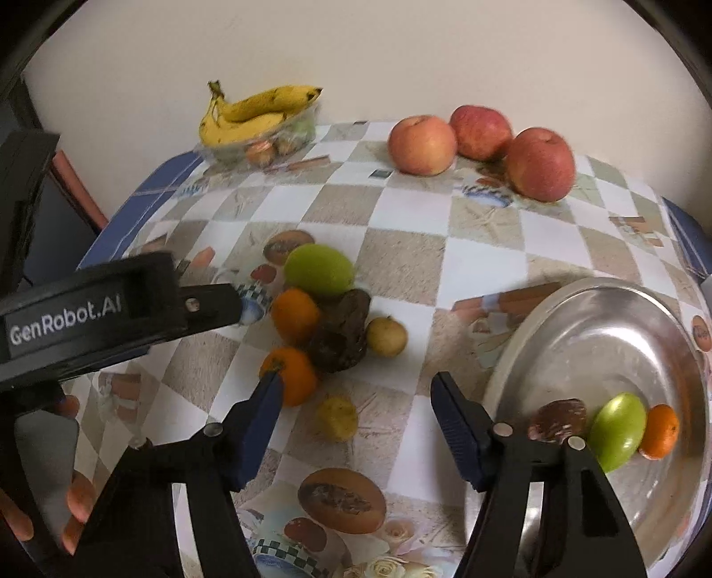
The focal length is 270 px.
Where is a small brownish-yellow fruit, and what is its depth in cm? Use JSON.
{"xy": [386, 336], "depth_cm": 15.0}
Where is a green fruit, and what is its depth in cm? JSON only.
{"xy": [317, 270], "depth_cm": 17.1}
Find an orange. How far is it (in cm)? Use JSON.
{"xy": [290, 362], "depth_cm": 14.5}
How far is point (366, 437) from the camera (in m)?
0.143
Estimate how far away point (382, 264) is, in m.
0.200
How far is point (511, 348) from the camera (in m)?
0.122
